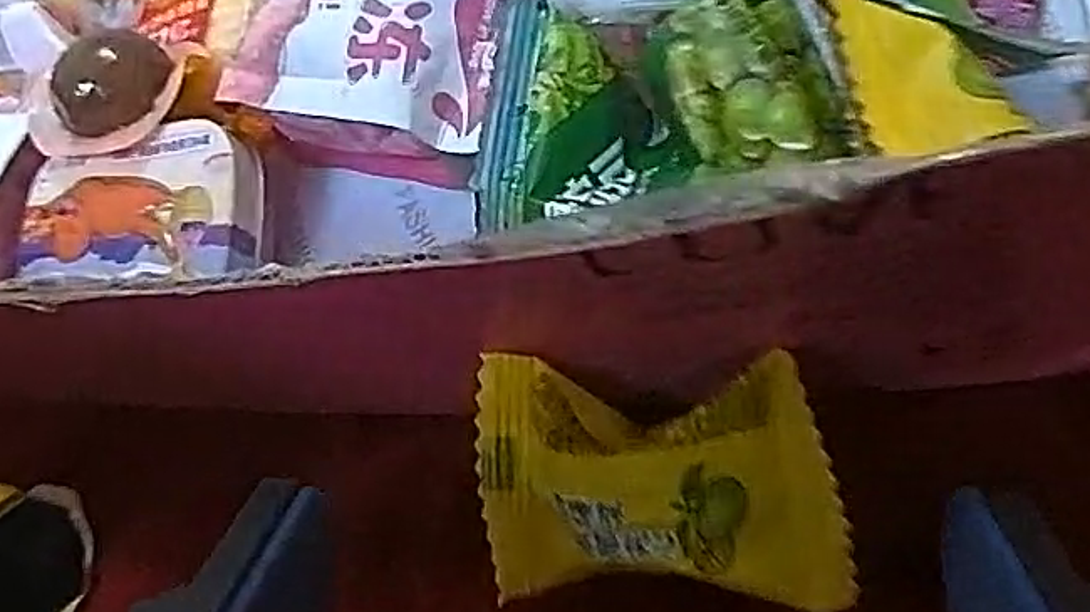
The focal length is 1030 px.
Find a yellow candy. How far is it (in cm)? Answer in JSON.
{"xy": [654, 512], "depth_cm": 11.8}
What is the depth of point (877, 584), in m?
0.12
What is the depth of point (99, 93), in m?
0.18
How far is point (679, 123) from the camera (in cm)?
12.8
